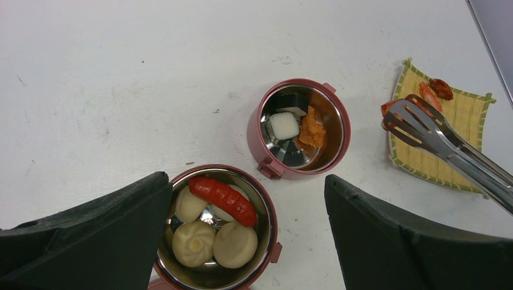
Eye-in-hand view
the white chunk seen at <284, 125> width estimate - 41 mm
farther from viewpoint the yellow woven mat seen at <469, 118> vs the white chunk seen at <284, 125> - the yellow woven mat
